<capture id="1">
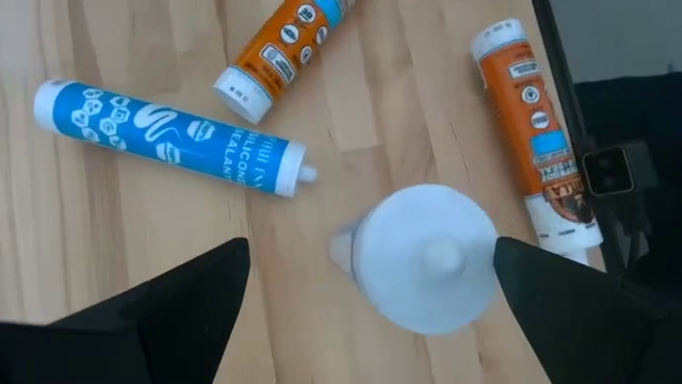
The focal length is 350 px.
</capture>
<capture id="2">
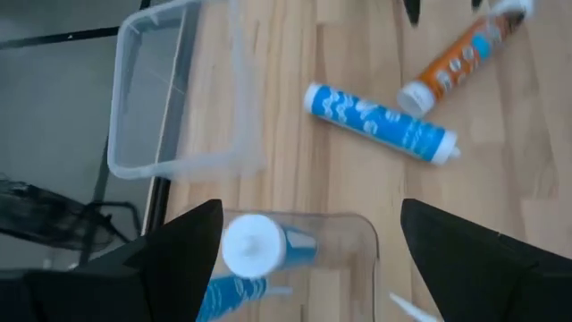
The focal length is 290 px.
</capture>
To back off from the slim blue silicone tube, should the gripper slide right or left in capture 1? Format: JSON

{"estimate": "right"}

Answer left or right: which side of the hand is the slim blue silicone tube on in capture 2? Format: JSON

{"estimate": "right"}

